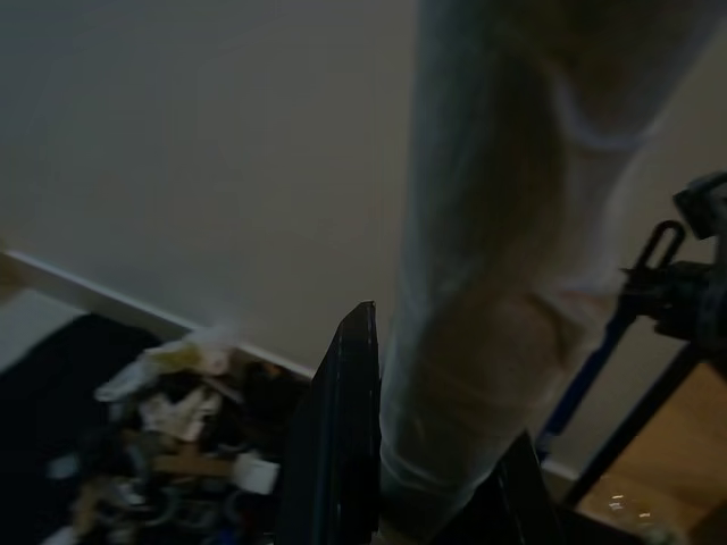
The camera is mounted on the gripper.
**So which is further, the pale handle at column 501, row 283 or point column 123, row 422? Reply in plain English.**
Checking the pale handle at column 501, row 283 against point column 123, row 422, the farther from the camera turns out to be point column 123, row 422.

**Give me the depth of point column 539, row 50. Reply in plain English.**
In this image, the depth of point column 539, row 50 is roughly 7.1 cm.

**How far back from the lens is point column 684, row 26? Reply in plain English.**
The camera depth at point column 684, row 26 is 6.8 cm.

**If I'm looking through this camera, how far away is point column 567, row 57? Reply in plain English.**
Relative to the camera, point column 567, row 57 sits at a depth of 7.1 cm.

**Point column 142, row 366 — depth? Reply in plain English.**
The range from the camera to point column 142, row 366 is 98.1 cm.

**Of point column 86, row 467 and point column 484, row 154, which lies nearer to the camera? Reply in plain English.**
In the comparison between point column 86, row 467 and point column 484, row 154, the closer to the camera is point column 484, row 154.

